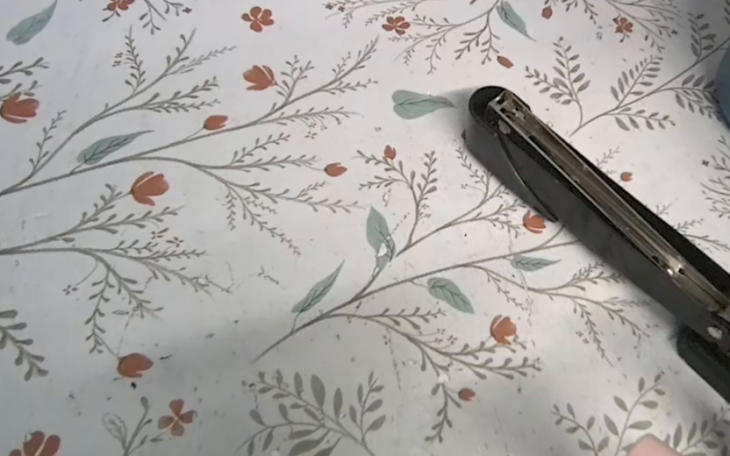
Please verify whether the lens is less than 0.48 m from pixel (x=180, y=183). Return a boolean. True
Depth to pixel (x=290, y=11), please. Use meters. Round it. I'd say 0.33 m.
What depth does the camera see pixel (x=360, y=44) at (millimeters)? It's roughly 321 mm from the lens.
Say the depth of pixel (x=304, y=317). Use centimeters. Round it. That's 25 cm.
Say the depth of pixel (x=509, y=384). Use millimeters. Roughly 238 mm from the viewpoint.
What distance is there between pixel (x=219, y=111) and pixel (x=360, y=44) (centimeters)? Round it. Approximately 8 cm.
